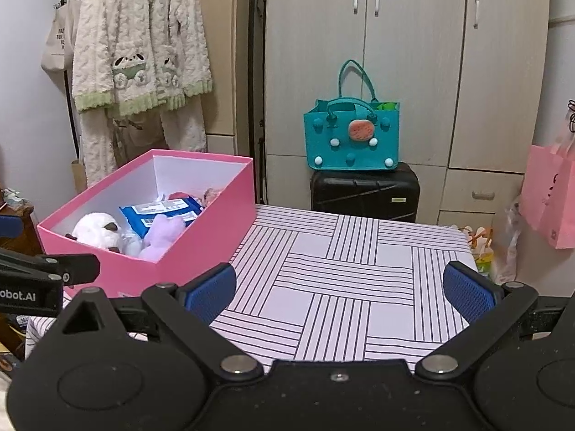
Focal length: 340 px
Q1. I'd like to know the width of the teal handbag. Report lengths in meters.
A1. 0.291 m

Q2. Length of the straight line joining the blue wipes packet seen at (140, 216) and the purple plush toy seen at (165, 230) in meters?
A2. 0.070 m

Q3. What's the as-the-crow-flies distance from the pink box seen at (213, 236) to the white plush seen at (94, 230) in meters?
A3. 0.161 m

